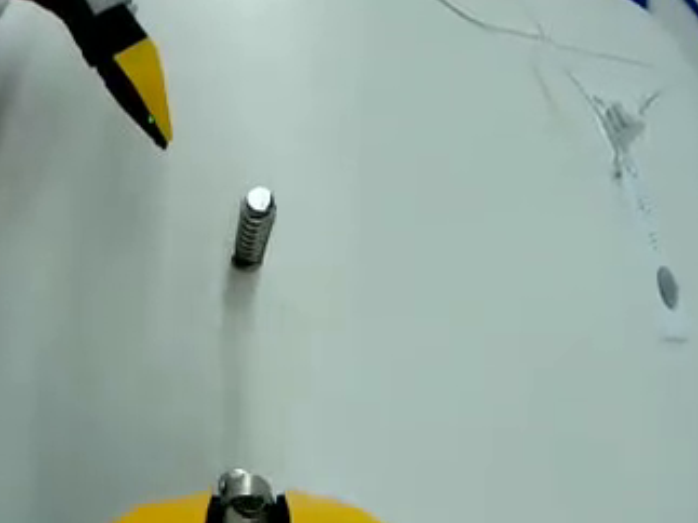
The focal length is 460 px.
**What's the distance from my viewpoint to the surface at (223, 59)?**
About 295 millimetres

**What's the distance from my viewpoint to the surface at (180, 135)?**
About 257 millimetres

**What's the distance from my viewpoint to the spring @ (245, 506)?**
About 110 millimetres

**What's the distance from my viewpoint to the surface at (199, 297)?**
About 220 millimetres

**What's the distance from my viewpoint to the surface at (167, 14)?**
About 305 millimetres

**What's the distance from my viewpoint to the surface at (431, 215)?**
About 286 millimetres

